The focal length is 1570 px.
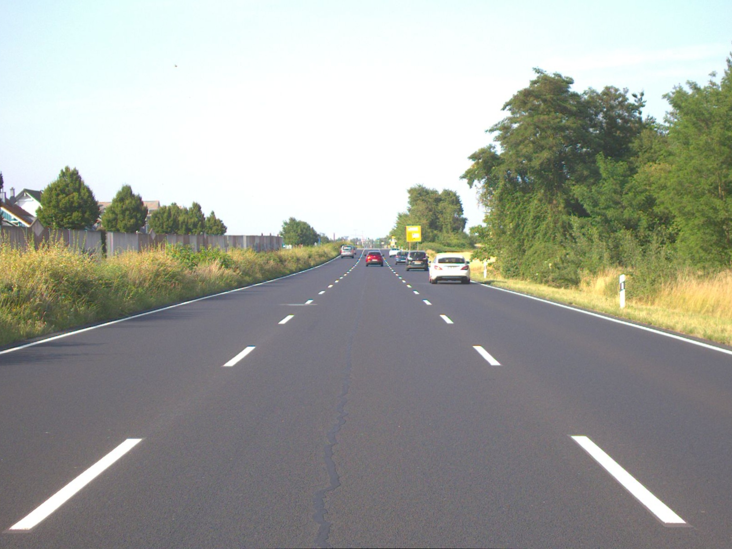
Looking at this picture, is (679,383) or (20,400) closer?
(20,400)

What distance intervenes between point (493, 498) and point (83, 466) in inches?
119

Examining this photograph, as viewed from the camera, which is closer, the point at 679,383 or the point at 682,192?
the point at 679,383

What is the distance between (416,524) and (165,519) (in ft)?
4.69

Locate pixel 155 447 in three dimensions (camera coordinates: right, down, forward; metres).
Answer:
(-1.62, 1.32, 12.05)

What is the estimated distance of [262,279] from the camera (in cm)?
7491

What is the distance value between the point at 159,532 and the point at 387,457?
335 centimetres

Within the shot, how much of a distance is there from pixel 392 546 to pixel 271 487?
86.6 inches

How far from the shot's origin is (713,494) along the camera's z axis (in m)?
9.82

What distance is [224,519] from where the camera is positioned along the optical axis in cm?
882

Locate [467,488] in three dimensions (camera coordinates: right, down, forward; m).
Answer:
(0.64, 1.35, 9.93)

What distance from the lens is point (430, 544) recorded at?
26.6 feet

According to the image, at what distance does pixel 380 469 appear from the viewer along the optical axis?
10762 millimetres

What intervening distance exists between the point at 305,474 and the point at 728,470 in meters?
2.91

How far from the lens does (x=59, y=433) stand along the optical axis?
43.0 ft

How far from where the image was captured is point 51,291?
3079 centimetres

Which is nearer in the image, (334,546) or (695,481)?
(334,546)

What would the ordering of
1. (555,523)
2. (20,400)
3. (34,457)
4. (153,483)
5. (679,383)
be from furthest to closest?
(679,383) → (20,400) → (34,457) → (153,483) → (555,523)

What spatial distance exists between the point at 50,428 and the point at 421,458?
3.70 m

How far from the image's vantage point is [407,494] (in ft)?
31.6

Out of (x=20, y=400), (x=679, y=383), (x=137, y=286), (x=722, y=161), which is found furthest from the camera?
(x=722, y=161)

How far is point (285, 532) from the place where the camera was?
8.39 metres

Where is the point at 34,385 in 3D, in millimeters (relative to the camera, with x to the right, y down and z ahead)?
(-3669, 1226, 17386)
